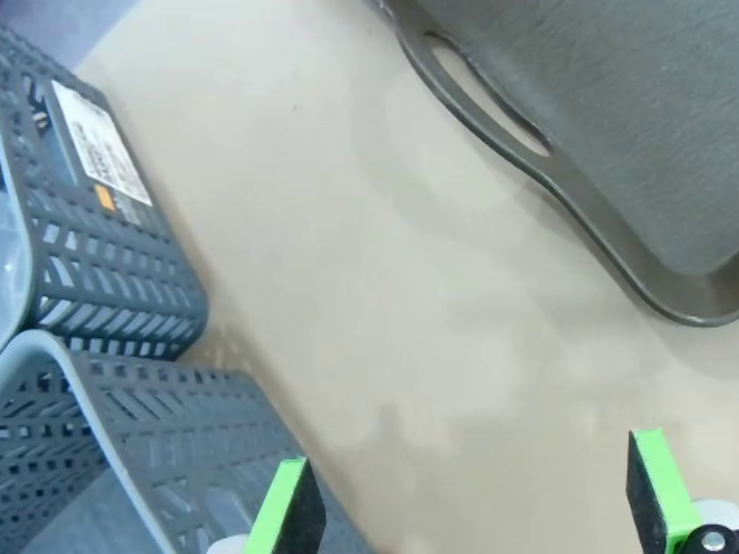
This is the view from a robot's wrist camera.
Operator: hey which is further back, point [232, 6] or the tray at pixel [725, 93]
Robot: Point [232, 6] is deeper.
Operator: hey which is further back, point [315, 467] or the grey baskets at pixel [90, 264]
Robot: Point [315, 467] is deeper.
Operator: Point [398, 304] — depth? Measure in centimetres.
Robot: Somewhere near 25.8 centimetres.
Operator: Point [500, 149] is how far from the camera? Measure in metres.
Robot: Somewhere near 0.216 metres.
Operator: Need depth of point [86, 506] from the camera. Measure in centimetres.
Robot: Estimated at 29.3 centimetres.
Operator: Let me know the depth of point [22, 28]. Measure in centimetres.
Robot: The camera is 188.2 centimetres from point [22, 28].
